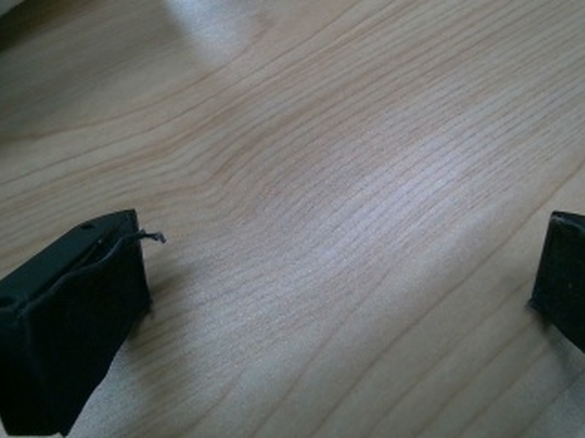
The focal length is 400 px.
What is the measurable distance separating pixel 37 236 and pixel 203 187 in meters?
0.044

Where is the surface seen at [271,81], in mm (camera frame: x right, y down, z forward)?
(-6, -43, 123)

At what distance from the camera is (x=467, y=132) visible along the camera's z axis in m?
0.114

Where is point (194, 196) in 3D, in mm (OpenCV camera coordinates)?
(-26, -6, 107)

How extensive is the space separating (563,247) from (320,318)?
0.052 m

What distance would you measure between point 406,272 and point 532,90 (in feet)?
0.241

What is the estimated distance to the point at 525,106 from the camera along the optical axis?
0.117 meters

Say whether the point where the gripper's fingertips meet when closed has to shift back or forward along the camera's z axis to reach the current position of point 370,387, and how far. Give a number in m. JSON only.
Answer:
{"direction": "back", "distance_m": 0.025}

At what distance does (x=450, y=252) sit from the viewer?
98 mm

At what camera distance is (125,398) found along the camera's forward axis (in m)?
0.086

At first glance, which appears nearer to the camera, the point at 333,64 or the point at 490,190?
the point at 490,190

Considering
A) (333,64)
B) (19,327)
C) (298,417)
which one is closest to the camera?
(19,327)

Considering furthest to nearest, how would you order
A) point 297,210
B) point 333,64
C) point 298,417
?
point 333,64
point 297,210
point 298,417

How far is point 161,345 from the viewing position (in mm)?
91

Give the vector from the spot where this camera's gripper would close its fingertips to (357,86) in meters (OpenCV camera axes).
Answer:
(0.008, -0.043, 0.010)

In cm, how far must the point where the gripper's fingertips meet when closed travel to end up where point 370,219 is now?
1.2

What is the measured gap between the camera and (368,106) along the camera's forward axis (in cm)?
11.8

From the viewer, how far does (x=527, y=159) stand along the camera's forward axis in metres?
0.109

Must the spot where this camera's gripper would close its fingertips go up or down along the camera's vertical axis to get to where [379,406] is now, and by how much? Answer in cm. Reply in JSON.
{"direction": "down", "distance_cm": 3.8}

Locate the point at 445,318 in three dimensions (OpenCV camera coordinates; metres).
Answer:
(0.036, 0.023, 0.092)

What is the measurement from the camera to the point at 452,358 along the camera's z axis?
8.8cm

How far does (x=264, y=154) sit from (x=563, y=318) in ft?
0.264

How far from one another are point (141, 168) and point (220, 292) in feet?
0.141

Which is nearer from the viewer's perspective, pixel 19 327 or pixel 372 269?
pixel 19 327

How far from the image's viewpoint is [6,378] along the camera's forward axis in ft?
0.190

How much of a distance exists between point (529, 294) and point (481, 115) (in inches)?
2.11

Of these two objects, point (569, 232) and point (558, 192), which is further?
point (558, 192)
